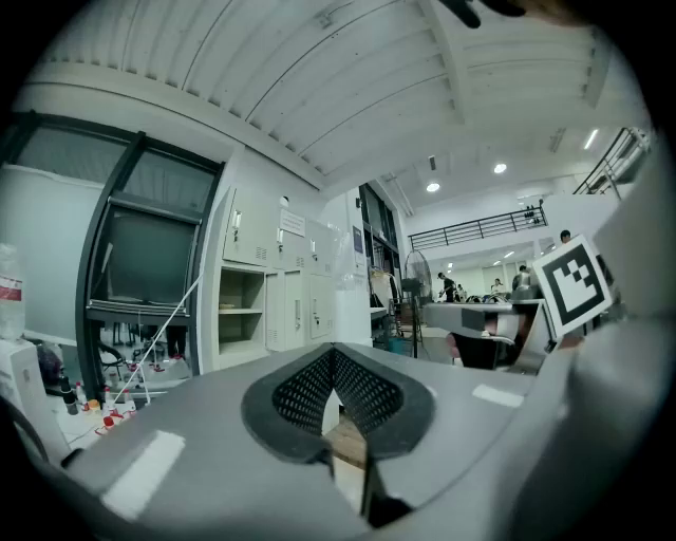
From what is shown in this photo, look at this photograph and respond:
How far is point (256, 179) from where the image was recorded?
1363 mm

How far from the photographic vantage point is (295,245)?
3.491 ft

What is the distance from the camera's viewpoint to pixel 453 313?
0.467ft

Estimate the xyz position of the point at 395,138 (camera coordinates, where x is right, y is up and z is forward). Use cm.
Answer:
(66.8, 148.7, 144.7)

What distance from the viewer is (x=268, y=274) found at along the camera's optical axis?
2.806ft

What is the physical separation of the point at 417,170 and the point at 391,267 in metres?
3.328

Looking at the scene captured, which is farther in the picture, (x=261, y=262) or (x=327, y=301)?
(x=327, y=301)

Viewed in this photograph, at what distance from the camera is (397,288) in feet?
10.358

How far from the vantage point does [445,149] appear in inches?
46.63

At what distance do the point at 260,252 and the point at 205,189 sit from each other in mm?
1201

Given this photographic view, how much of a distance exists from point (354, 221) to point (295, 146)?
159.3 centimetres

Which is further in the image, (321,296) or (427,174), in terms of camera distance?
(427,174)

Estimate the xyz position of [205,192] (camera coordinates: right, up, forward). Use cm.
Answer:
(-131.0, 77.0, 123.3)

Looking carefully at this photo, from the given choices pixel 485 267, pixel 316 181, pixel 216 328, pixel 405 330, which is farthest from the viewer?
pixel 485 267

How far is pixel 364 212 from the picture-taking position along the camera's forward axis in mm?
4017

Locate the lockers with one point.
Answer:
[264,280]

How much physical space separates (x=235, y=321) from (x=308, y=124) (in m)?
1.971

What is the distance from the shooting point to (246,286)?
1.054 meters
